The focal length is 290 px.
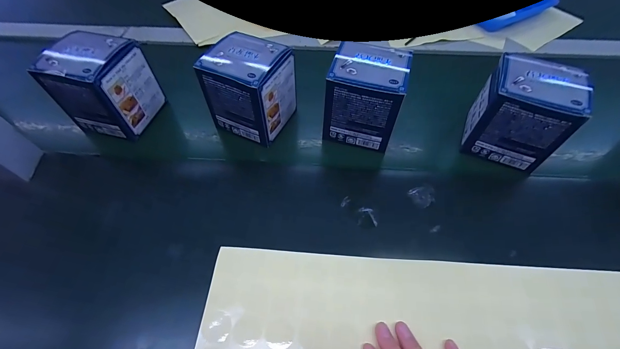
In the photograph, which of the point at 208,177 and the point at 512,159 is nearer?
the point at 512,159

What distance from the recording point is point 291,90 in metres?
0.358

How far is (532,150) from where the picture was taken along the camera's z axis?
31.2 cm

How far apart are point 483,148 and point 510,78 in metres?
0.083

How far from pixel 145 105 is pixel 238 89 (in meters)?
0.152

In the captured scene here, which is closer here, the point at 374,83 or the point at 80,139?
the point at 374,83

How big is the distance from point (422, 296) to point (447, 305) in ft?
0.127

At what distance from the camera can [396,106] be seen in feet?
0.972

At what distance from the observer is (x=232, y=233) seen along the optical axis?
1.565 feet

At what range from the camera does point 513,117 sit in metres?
0.295

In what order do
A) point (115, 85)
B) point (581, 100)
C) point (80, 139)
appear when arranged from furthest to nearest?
point (80, 139) > point (115, 85) > point (581, 100)

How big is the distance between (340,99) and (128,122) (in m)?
0.256

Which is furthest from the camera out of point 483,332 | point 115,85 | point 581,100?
point 483,332

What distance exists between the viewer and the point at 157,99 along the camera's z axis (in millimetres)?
388

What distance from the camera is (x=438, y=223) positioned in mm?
298

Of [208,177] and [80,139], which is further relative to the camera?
[208,177]

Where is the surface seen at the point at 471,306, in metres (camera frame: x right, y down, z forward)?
(0.257, 0.210, 0.455)

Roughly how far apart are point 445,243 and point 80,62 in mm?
418

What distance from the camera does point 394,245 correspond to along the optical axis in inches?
11.46

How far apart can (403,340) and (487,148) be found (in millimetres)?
236

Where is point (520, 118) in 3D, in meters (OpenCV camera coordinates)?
(0.214, -0.057, 0.292)

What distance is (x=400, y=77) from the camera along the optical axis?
290 mm

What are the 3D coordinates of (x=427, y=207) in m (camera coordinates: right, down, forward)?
(0.126, 0.036, 0.307)
